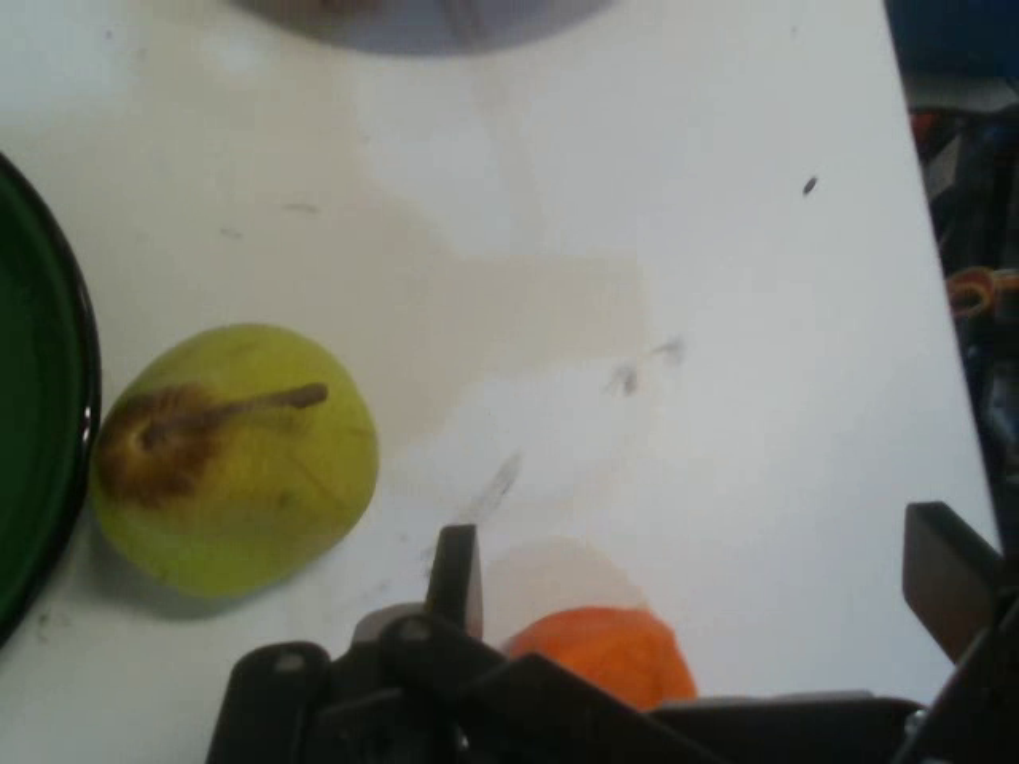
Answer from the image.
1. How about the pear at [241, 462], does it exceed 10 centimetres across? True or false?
false
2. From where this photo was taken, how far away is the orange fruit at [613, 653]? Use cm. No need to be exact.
27
